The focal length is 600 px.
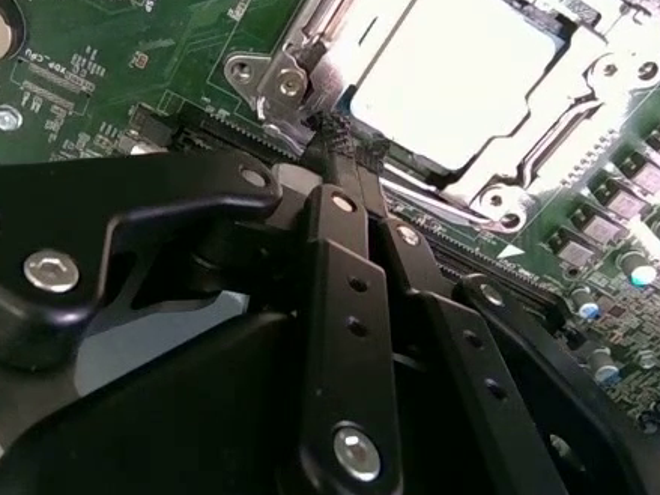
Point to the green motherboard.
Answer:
[101, 12]

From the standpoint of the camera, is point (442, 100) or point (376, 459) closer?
point (376, 459)

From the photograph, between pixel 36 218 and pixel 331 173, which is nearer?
pixel 36 218

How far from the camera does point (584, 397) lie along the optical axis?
10.2 centimetres

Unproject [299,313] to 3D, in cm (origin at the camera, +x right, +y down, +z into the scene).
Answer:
(-0.4, 0.9, 8.8)

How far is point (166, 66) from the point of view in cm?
15.7

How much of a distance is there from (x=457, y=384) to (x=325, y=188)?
2.02 inches

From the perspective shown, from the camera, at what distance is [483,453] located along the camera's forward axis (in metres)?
0.074

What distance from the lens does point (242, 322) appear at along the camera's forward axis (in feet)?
0.282

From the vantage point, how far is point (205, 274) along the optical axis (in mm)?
107

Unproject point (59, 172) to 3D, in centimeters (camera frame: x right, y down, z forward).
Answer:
(-4.0, -1.1, 8.6)

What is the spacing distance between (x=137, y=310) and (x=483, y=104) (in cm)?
10.5

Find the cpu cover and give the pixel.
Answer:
(612,50)

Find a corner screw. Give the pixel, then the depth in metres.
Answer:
(287, 81), 0.155 metres

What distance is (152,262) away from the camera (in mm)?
97

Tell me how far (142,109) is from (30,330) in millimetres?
104

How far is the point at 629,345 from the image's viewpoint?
0.222m

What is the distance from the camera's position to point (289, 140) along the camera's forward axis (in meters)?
0.168

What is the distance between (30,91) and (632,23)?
16.2 centimetres

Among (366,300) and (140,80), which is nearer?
(366,300)
